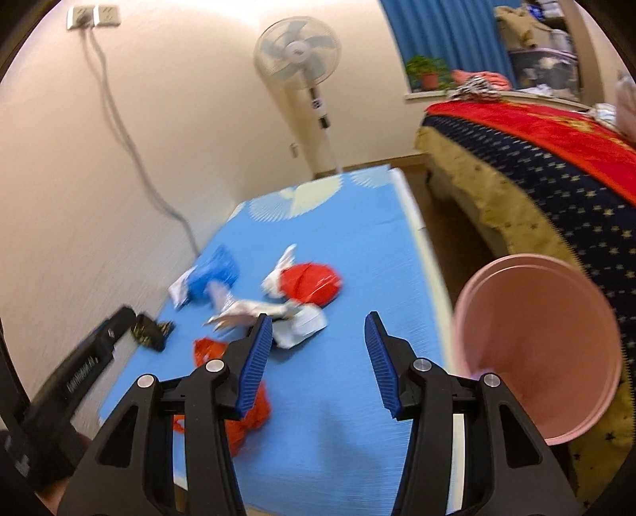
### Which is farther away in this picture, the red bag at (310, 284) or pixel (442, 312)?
the red bag at (310, 284)

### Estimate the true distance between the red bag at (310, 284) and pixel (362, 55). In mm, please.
1521 millimetres

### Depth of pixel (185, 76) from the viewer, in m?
0.471 metres

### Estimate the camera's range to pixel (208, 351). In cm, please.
23.3 centimetres

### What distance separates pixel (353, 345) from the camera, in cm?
23.5 centimetres

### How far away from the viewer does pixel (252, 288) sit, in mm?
369 millimetres

